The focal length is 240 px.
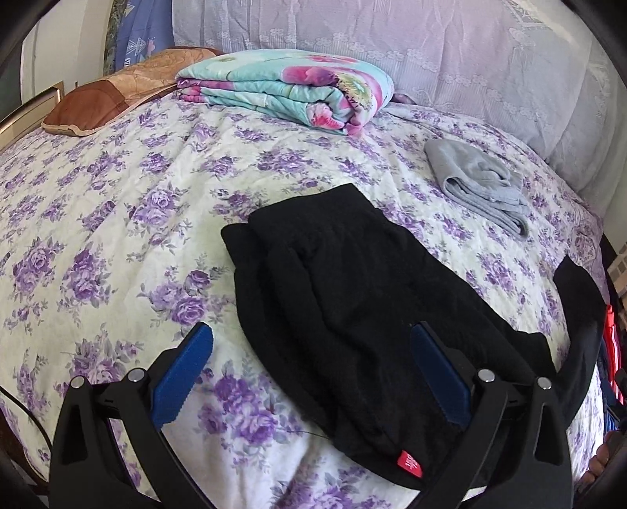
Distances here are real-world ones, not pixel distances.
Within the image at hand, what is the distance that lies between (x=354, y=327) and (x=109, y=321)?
0.15 metres

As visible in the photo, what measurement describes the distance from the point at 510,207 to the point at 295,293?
44.5cm

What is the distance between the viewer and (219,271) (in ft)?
0.51

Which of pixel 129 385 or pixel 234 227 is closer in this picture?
pixel 129 385

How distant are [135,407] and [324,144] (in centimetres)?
34.3

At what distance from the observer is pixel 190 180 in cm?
21.5

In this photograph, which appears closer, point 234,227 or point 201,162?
point 234,227

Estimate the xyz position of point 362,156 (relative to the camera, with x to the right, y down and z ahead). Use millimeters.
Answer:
(76, -148, 323)

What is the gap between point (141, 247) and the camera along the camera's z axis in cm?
15.4

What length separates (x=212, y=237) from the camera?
0.569 feet

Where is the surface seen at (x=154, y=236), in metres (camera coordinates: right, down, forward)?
(-0.123, -0.017, 0.163)

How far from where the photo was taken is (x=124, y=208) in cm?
17.3

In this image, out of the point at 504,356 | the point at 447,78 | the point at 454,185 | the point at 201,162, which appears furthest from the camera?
the point at 447,78

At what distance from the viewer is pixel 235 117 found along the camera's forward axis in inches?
13.18

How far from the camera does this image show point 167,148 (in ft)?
0.82

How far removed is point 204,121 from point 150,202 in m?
0.20

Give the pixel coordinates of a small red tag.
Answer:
(410,463)

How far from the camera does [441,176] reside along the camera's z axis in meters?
0.34
